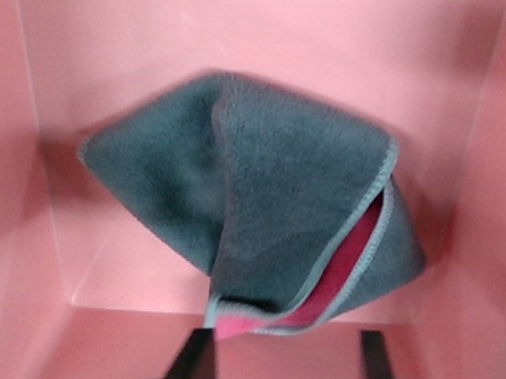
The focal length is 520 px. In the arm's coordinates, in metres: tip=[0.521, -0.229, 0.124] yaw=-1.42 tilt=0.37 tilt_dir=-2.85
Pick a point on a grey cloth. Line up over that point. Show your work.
Grey cloth: at (251, 176)
Where the gripper would land: (287, 199)
Gap right in the image: about -0.017 m
Gap up in the image: about 0.016 m
Image right, in the arm's axes = (cos(yaw), sin(yaw)) = (cos(-1.42), sin(-1.42)) = (0.150, -0.989)
Image up, in the arm's axes = (-sin(yaw), cos(yaw)) = (0.989, 0.150)
Move = gap right * image right + gap up * image up = -0.017 * (0.150, -0.989) + 0.016 * (0.989, 0.150) = (0.013, 0.019) m
Goal = tip + move = (0.521, -0.229) + (0.013, 0.019) = (0.534, -0.210) m
Length of the move = sqrt(0.013^2 + 0.019^2) = 0.023 m
Lined up before moving (within 0.02 m)? 0.023 >= 0.02, so no
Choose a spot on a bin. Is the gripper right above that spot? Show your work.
Bin: at (494, 4)
Where the gripper would land: (287, 199)
Gap right in the image: about 0.099 m
Gap up in the image: about 0.086 m
Image right, in the arm's axes = (cos(yaw), sin(yaw)) = (cos(-1.42), sin(-1.42)) = (0.150, -0.989)
Image up, in the arm's axes = (-sin(yaw), cos(yaw)) = (0.989, 0.150)
Move = gap right * image right + gap up * image up = 0.099 * (0.150, -0.989) + 0.086 * (0.989, 0.150) = (0.100, -0.085) m
Goal = tip + move = (0.521, -0.229) + (0.100, -0.085) = (0.621, -0.314) m
Length of the move = sqrt(0.100^2 + (-0.085)^2) = 0.131 m
Lined up (within 0.02 m)? 0.131 >= 0.02, so no
